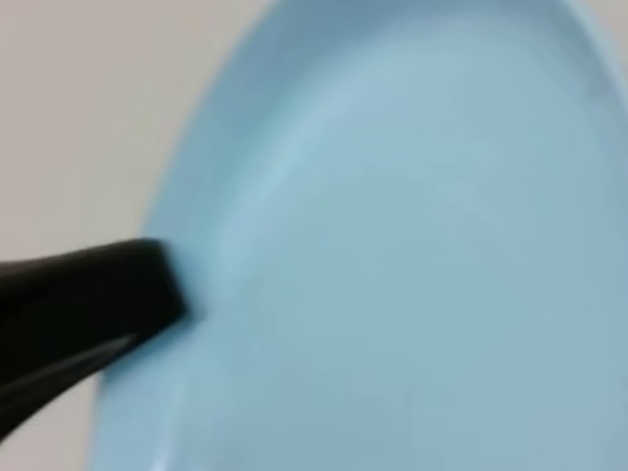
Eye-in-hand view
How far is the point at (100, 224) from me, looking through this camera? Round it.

71 centimeters.

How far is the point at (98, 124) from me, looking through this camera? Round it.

69 centimeters.

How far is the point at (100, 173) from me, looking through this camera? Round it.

70 centimeters.

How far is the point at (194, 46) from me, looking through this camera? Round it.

64 centimeters.

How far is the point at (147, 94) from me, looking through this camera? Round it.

67 centimeters.

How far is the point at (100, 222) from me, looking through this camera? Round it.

71 centimeters.

